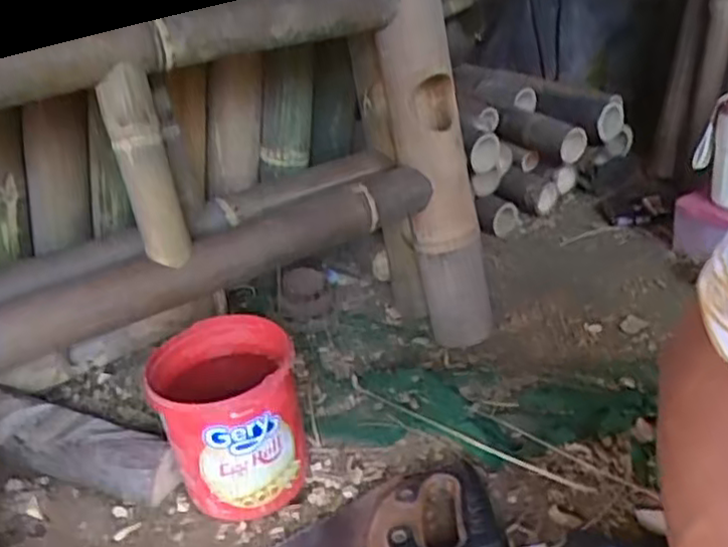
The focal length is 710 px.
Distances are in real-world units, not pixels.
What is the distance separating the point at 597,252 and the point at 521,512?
577 millimetres

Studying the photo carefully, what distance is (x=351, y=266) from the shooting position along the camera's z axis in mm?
1131

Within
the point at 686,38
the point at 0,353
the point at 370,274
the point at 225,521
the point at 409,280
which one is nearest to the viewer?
the point at 0,353

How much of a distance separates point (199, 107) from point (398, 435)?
1.424 feet

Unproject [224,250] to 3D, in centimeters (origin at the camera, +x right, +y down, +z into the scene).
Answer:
(-14.0, -2.3, 71.8)

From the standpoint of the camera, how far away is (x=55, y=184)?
0.835 meters

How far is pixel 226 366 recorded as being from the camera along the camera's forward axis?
768mm

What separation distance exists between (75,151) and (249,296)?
1.085 feet

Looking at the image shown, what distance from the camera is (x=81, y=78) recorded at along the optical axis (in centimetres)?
62.5

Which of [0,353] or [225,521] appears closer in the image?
[0,353]

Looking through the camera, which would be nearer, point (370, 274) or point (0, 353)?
point (0, 353)

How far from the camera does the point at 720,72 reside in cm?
118.5

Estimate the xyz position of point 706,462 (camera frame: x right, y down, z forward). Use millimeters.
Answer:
(164, 90, 342)

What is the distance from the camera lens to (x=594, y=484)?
2.319 ft

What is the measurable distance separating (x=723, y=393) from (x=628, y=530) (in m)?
0.374

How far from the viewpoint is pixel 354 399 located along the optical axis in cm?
83.8

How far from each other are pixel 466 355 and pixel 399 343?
8.9cm

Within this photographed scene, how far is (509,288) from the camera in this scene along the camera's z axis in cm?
107.2

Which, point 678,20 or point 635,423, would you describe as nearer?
point 635,423

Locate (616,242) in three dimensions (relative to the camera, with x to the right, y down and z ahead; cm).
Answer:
(41.7, -5.1, 117.6)

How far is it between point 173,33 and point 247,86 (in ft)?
0.596

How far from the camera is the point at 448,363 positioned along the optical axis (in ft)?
2.935

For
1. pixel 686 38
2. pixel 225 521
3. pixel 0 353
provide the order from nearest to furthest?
pixel 0 353
pixel 225 521
pixel 686 38
